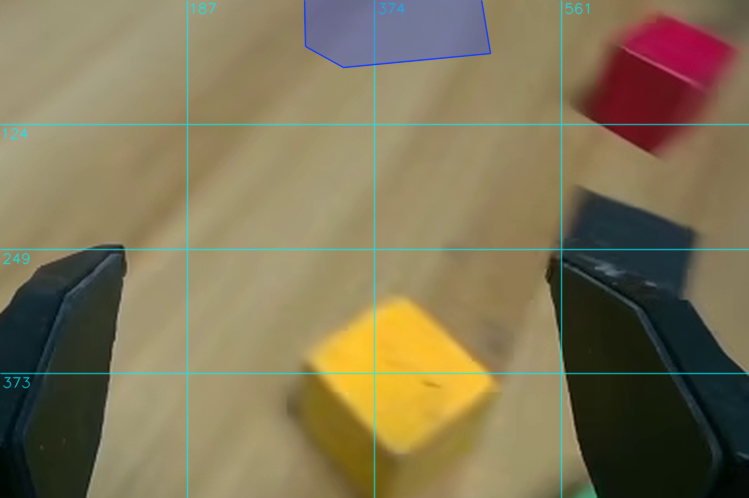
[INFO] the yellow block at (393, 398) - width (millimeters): 52
